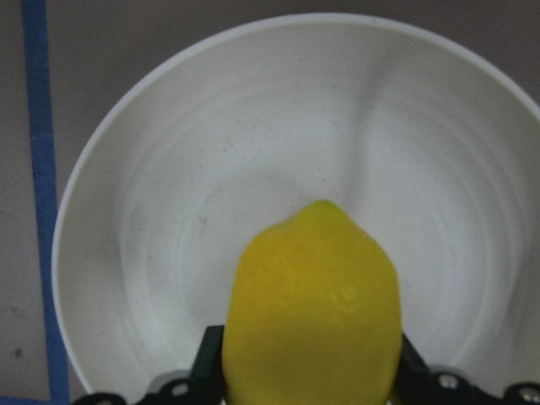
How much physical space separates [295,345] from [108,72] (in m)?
0.13

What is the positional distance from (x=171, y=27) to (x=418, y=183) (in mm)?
114

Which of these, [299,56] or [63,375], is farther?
[63,375]

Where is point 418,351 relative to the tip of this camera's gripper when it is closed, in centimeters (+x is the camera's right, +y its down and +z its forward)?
(5.3, 0.7, 1.1)

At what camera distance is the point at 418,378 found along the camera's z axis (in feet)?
0.37

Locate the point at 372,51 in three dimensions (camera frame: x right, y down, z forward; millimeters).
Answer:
(35, -52, 135)

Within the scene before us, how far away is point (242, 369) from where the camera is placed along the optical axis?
120mm

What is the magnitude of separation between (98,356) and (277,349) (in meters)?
0.09

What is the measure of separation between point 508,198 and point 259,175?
0.314 feet

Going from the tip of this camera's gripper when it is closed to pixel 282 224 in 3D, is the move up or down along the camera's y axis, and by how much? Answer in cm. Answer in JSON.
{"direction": "up", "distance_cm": 4.9}

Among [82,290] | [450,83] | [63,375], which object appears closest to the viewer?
[450,83]

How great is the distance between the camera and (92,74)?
0.518ft

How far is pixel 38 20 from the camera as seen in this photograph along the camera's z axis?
15.5cm

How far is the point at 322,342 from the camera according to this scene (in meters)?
0.12

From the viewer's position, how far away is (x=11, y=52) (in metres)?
0.16

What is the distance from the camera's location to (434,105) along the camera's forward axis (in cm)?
14.2

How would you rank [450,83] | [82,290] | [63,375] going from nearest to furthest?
[450,83]
[82,290]
[63,375]

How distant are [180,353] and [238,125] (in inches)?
4.08

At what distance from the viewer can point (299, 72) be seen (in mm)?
142

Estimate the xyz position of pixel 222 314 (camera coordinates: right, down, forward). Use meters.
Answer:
(-0.022, 0.049, 0.172)

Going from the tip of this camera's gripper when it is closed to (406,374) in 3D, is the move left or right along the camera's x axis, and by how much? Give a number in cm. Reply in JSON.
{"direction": "right", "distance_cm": 2.9}

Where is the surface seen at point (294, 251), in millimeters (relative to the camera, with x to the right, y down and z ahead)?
(7, 16, 123)

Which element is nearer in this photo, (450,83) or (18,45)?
(450,83)

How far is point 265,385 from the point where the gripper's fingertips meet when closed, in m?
0.04

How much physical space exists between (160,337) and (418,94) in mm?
145

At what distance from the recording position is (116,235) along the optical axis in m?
0.16
